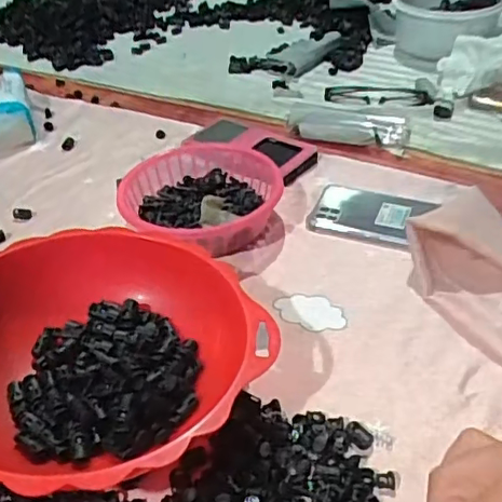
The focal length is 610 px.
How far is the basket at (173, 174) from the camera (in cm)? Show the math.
Opposite edges: (116, 195), (282, 195)
Actual size ≈ 17.9 cm
Apparent size = 282 - 116 = 166 px
Depth = focal length · actual size / apparent size = 610 · 17.9 / 166 = 65.8 cm
